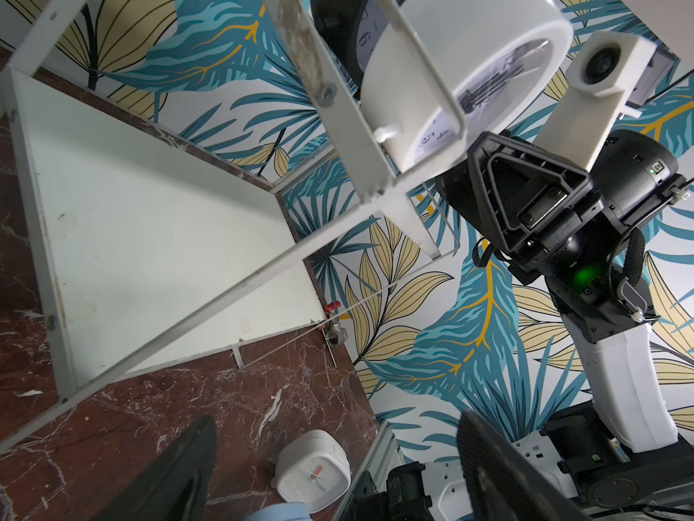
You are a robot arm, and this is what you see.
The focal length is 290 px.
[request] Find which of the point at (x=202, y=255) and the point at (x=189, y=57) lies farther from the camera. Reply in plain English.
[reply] Probably the point at (x=189, y=57).
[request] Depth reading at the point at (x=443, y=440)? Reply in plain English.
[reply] Estimated at 76.3 cm.
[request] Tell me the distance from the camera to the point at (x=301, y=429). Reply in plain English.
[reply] It's roughly 50.4 cm from the lens.
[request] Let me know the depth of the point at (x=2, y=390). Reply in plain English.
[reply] 22.3 cm or so.
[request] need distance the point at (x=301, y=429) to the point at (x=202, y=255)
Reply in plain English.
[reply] Estimated: 37.9 cm.
